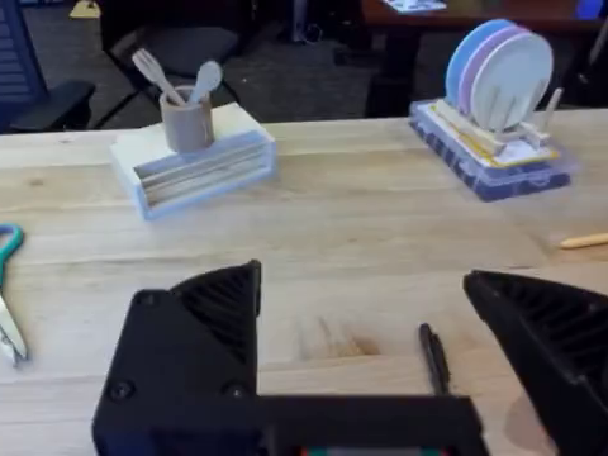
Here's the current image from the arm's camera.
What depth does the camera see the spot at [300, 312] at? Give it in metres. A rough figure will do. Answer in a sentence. The depth of the spot at [300, 312] is 0.45 metres.
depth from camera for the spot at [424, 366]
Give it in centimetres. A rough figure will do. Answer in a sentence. The spot at [424, 366] appears at a camera distance of 42 centimetres.
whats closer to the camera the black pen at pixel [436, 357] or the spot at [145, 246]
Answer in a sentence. Between the black pen at pixel [436, 357] and the spot at [145, 246], the one closer to the camera is the black pen at pixel [436, 357].
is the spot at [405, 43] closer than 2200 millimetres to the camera Yes
